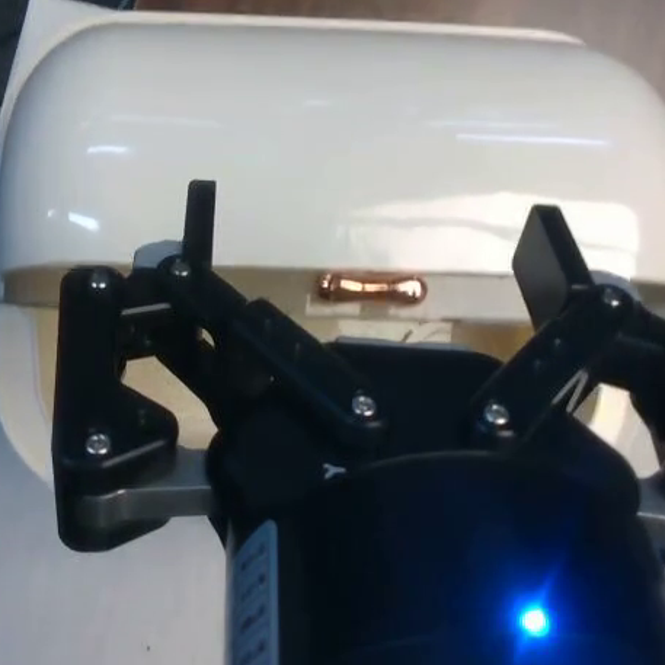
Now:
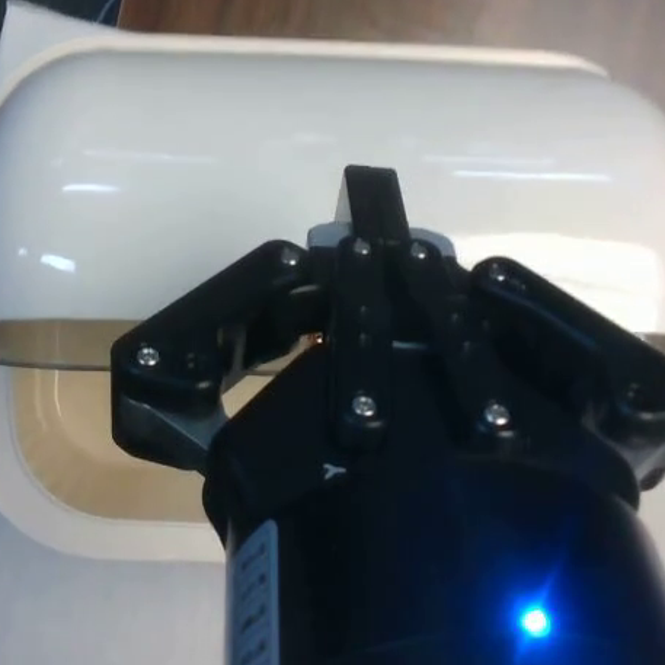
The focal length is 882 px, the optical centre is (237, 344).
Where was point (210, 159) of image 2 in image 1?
[226, 123]
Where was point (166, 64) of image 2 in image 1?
[186, 37]
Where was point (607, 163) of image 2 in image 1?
[598, 130]
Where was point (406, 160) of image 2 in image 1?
[410, 126]
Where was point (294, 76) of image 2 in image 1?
[305, 48]
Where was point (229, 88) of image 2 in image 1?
[244, 58]
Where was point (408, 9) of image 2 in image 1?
[414, 0]
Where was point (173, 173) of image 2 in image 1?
[192, 136]
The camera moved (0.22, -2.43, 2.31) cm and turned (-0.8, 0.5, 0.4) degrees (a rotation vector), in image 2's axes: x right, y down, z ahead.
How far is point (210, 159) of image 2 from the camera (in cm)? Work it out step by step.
Same point in image 1: (226, 123)
Lens distortion: small
Corrected for the turn = (226, 123) rotated by (0.8, -0.5, -0.4) degrees = (217, 110)
Disparity in y = 110 - 159 = -49 px
Pixels from centre = 110 - 344 = -234 px
Depth = (focal length × move down - pixels from centre × move ahead) / disparity = (882 × (-2.43) - (-234) × 2.31) / (-49) = (-2143.26 - (-540.54)) / (-49) = -1602.72 / (-49) = 32.7 cm
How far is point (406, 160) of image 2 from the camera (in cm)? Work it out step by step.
Same point in image 1: (410, 126)
Lens distortion: small
Corrected for the turn = (410, 126) rotated by (0.8, -0.5, -0.4) degrees = (401, 112)
Disparity in y = 112 - 160 = -48 px
Pixels from centre = 112 - 344 = -232 px
Depth = (focal length × move down - pixels from centre × move ahead) / disparity = (882 × (-2.43) - (-232) × 2.31) / (-48) = (-2143.26 - (-535.92)) / (-48) = -1607.34 / (-48) = 33.5 cm
